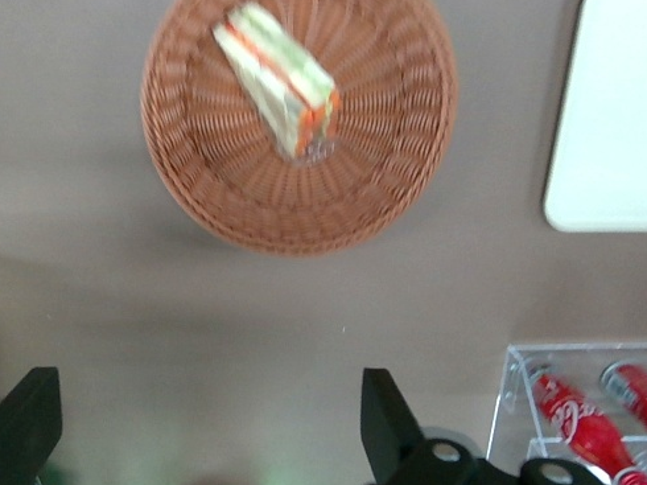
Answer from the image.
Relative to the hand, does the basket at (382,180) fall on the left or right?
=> Going by the photo, right.
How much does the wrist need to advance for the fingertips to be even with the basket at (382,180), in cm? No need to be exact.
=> 38 cm or so.
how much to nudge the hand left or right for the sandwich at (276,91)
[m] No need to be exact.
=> Probably 0.03 m right.
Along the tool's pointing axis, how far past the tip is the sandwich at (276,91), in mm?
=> About 274 mm, forward only.
